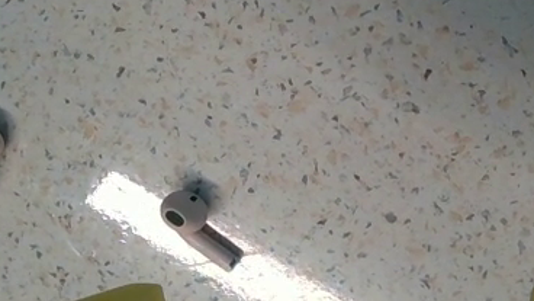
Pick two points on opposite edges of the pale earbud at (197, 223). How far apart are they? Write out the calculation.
True size ~ 3.3 cm
Edge pixels: (169, 195), (237, 264)
Apparent size = sqrt((237 - 169)**2 + (264 - 195)**2) = 97 px
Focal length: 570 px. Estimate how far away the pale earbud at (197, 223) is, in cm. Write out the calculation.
Depth = focal length * true size / apparent size = 570 * 3.3 / 97 = 19.4 cm
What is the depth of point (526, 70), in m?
0.17
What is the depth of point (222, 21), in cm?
18.8
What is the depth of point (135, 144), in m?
0.20
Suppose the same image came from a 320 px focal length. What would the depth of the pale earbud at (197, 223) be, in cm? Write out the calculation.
Depth = focal length * true size / apparent size = 320 * 3.3 / 97 = 10.9 cm
